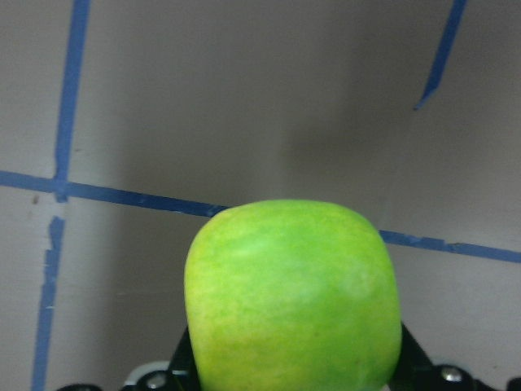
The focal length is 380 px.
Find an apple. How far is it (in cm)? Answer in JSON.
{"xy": [291, 292], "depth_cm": 11.6}
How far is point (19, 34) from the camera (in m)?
0.234
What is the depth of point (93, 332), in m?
0.290
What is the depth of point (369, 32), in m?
0.261
